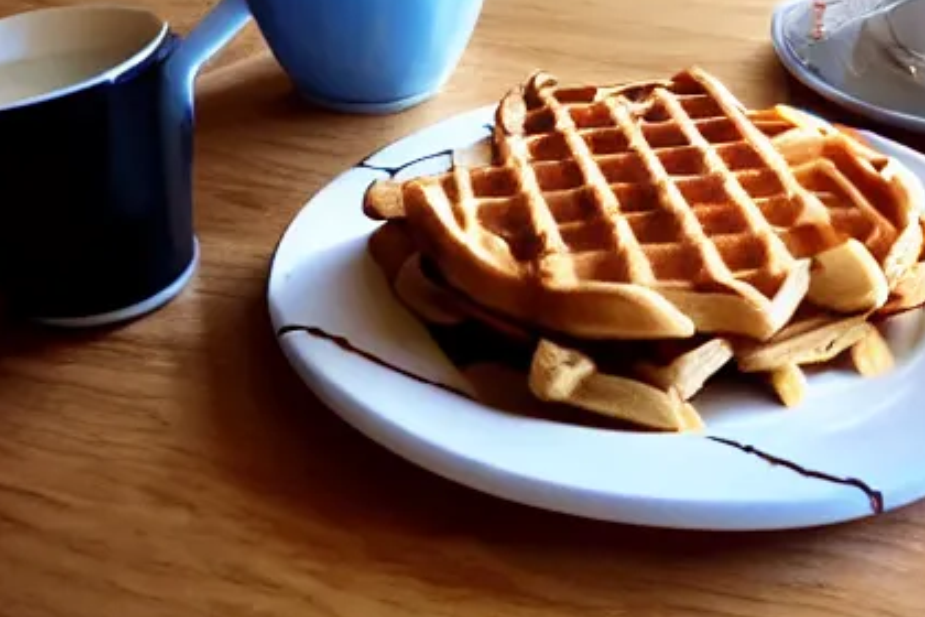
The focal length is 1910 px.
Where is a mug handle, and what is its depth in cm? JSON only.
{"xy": [210, 38], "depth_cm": 61.5}
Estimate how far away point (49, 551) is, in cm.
52.8
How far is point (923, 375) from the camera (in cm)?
56.0
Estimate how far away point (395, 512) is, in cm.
53.7
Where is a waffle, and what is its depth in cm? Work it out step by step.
Location: (664, 212)
Endpoints: (368, 203), (919, 225)
Size in pixels = sqrt((919 - 368)^2 + (225 - 203)^2) = 551 px
True size ≈ 17.8 cm
Distance = focal length * true size / size in pixels = 1910 * 17.8 / 551 = 61.7 cm
